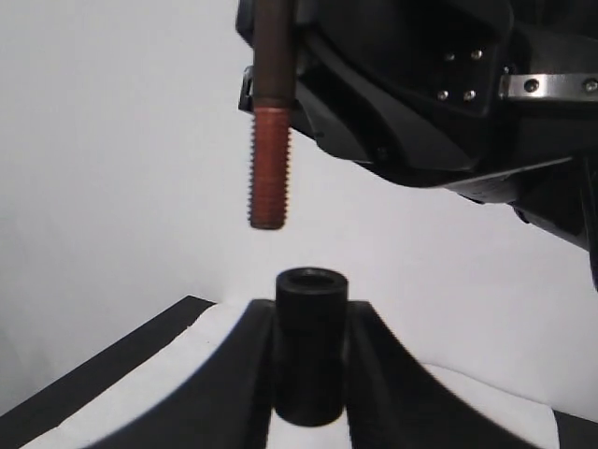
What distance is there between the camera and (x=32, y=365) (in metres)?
1.116

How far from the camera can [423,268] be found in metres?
0.687

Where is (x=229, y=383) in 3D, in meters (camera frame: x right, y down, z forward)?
(-0.012, 0.030, 0.077)

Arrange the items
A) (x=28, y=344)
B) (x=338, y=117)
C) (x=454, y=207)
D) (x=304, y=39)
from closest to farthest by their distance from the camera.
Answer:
(x=304, y=39), (x=338, y=117), (x=454, y=207), (x=28, y=344)

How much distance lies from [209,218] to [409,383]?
739mm

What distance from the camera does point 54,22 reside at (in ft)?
2.583

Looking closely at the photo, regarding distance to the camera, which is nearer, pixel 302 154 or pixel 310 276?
pixel 310 276

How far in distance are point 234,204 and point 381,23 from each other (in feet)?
2.207

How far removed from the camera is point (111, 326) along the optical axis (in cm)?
98.1

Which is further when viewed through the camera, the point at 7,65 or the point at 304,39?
the point at 7,65

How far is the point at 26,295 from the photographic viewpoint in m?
1.058

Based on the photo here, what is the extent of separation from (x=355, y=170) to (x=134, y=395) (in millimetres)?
438

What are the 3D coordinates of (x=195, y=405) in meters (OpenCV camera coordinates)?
(-0.016, 0.030, 0.070)

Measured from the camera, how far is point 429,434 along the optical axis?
64 mm

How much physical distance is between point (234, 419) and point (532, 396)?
2.466ft

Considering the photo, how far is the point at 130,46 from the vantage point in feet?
2.428

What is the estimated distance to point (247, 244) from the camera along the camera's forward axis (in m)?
0.788
